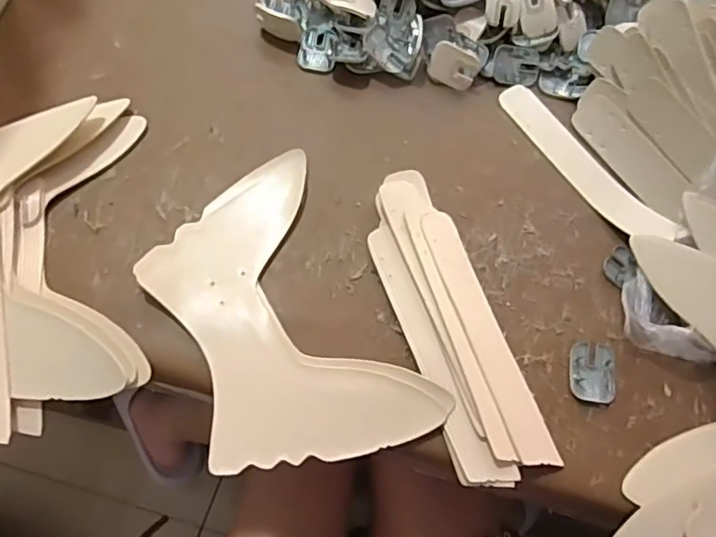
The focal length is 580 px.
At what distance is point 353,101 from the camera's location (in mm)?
473

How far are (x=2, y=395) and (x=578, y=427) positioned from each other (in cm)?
35.6

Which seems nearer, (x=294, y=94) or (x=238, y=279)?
(x=238, y=279)

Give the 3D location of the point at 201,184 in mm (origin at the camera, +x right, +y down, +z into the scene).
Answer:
(-114, -61, 432)

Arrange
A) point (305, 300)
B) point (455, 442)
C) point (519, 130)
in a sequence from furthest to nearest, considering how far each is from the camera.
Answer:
point (519, 130) > point (305, 300) > point (455, 442)

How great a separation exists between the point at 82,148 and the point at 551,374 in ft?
1.192

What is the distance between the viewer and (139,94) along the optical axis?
1.500ft

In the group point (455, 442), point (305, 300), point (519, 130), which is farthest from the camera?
point (519, 130)

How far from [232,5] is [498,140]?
25.6cm

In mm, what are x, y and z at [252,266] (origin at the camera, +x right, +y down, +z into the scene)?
(-71, -2, 400)

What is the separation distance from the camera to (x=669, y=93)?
1.403 feet

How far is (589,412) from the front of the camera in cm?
37.9

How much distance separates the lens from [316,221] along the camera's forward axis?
0.425m

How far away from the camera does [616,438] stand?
0.372 meters

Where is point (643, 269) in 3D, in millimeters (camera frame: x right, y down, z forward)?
(203, 1, 405)

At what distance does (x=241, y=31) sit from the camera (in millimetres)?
498

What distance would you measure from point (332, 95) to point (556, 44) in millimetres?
202

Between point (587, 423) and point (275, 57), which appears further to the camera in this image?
point (275, 57)

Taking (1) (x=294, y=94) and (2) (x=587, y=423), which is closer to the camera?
(2) (x=587, y=423)

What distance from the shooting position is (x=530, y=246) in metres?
0.427

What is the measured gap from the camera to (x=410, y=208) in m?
0.415

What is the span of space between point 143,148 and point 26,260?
112 millimetres

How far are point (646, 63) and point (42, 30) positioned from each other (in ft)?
1.550
